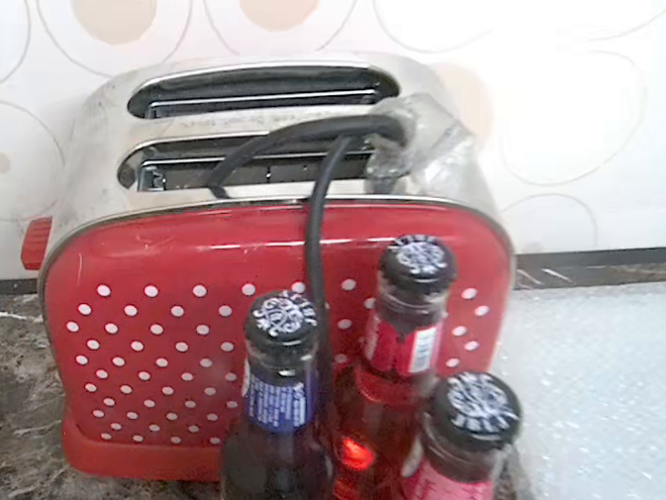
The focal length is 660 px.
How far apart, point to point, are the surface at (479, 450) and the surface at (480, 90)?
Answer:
about 0.366 m
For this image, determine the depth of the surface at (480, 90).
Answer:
about 0.535 m
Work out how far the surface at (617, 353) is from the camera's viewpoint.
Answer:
about 0.521 m
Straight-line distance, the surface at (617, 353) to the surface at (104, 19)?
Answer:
about 0.422 m
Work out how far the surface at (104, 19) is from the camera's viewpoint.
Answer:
about 0.448 m
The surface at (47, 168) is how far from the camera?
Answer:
about 0.506 m
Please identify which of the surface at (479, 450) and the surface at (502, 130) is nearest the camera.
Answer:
the surface at (479, 450)
